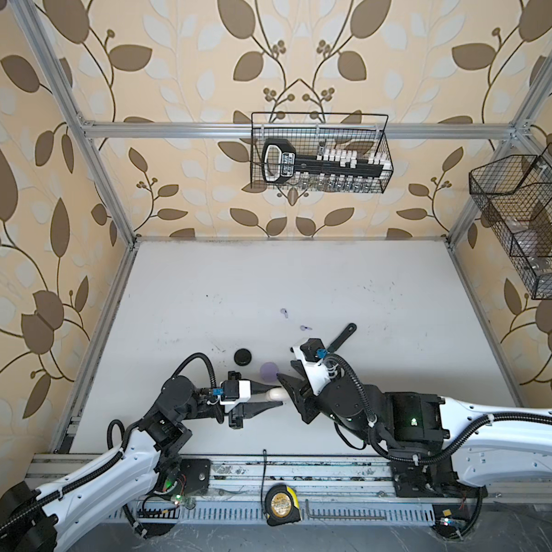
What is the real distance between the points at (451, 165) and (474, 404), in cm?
79.5
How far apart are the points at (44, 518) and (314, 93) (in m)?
0.987
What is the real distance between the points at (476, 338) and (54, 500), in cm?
104.7
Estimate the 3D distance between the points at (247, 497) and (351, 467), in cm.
24.1
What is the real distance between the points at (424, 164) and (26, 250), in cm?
108.3
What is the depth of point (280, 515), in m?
0.681
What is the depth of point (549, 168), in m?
0.797
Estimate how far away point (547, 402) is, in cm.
82.9
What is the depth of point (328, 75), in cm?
83.6
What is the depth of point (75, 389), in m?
0.931
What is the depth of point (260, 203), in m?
1.139
